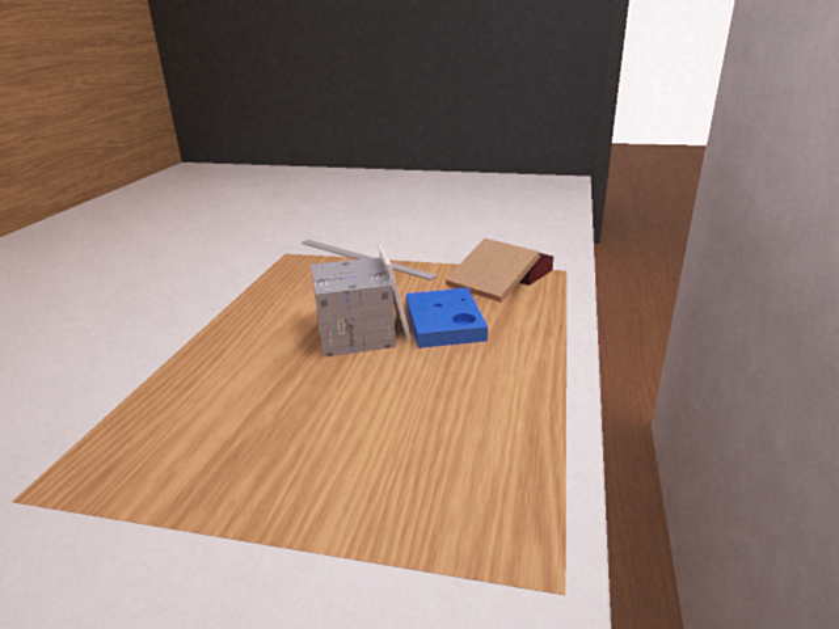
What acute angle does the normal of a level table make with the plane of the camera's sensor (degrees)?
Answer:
28
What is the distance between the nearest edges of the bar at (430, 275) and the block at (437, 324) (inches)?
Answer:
3.0
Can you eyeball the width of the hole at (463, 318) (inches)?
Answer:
1.1
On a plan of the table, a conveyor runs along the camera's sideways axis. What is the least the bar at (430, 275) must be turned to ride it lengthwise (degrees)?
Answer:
37
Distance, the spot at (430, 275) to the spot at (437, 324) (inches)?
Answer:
7.1
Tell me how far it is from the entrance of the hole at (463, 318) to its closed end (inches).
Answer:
0.4
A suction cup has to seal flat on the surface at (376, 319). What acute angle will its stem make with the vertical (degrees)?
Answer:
90
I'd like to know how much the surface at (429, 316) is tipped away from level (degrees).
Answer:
0
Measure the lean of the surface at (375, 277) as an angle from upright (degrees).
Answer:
90
